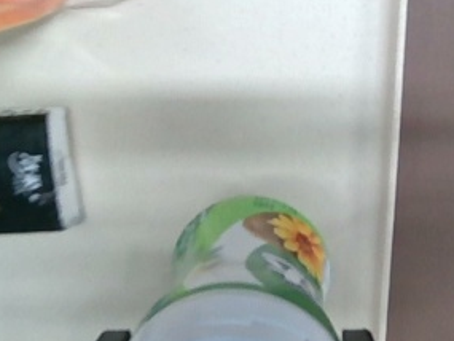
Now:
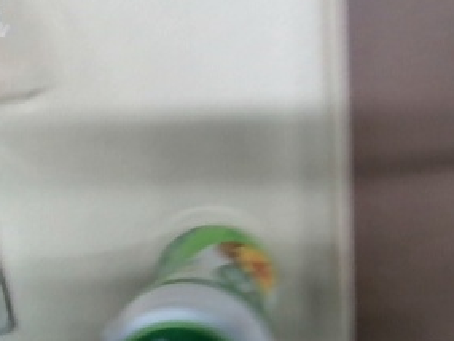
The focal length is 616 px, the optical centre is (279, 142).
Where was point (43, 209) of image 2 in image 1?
[119, 110]
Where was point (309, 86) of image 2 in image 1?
[372, 11]
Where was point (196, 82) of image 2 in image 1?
[270, 0]
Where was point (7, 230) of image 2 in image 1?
[83, 127]
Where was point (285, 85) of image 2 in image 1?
[351, 8]
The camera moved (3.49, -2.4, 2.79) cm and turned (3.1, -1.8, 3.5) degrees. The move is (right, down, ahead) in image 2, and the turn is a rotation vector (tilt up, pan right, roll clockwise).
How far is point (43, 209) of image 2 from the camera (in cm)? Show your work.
In image 1: (119, 110)
Lens distortion: small
Without the rotation = (119, 110) rotated by (-3.1, 1.8, -3.5) degrees = (139, 153)
Disparity in x = 139 - 43 = 96 px
Pixels from centre = 139 - 279 = -140 px
Depth = (focal length * move right - pixels from centre * move ahead) / disparity = (616 * 3.49 - (-140) * 2.79) / 96 = (2149.84 - (-390.6)) / 96 = 2540.44 / 96 = 26.5 cm
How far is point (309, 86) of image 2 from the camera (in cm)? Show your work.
In image 1: (372, 11)
Lens distortion: small
Without the rotation = (372, 11) rotated by (-3.1, 1.8, -3.5) degrees = (384, 39)
Disparity in x = 384 - 309 = 75 px
Pixels from centre = 384 - 279 = 105 px
Depth = (focal length * move right - pixels from centre * move ahead) / disparity = (616 * 3.49 - 105 * 2.79) / 75 = (2149.84 - 292.95) / 75 = 1856.89 / 75 = 24.8 cm
